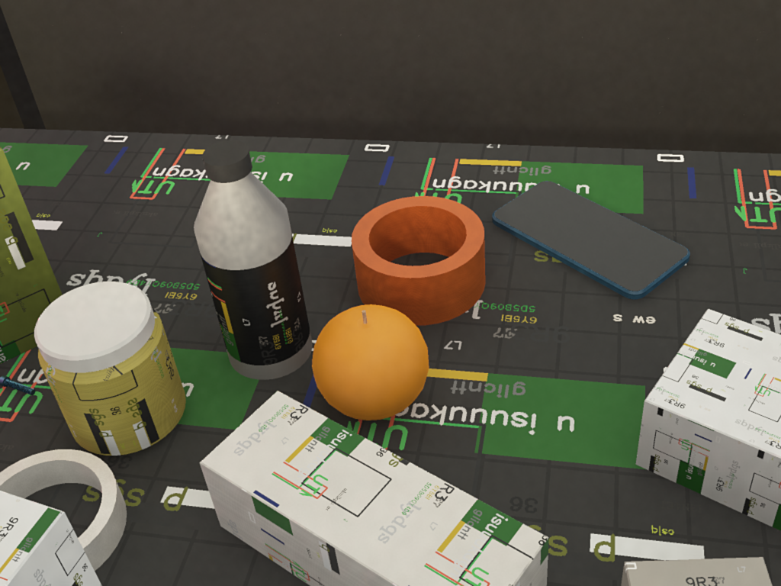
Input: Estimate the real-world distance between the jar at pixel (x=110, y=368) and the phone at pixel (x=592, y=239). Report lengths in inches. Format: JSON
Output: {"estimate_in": 15.6}
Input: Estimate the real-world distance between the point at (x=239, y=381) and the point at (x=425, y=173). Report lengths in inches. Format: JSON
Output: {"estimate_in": 11.5}
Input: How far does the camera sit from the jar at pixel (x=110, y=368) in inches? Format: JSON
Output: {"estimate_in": 23.8}
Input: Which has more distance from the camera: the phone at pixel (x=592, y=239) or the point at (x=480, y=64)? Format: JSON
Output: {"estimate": "point at (x=480, y=64)"}
